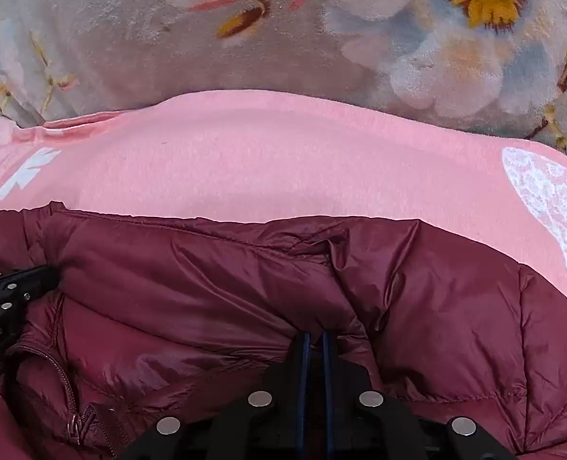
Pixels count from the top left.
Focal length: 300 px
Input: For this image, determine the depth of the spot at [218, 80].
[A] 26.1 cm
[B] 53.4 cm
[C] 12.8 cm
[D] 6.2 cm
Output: [A]
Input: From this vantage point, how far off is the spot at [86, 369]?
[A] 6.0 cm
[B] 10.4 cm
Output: [B]
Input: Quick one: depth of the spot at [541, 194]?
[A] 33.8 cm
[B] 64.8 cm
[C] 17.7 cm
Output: [C]
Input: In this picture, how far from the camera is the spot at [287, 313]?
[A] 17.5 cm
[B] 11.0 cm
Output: [B]
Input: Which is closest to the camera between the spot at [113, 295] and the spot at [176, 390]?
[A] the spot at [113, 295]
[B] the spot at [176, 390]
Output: [B]
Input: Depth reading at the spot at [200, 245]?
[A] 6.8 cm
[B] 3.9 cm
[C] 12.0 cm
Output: [C]
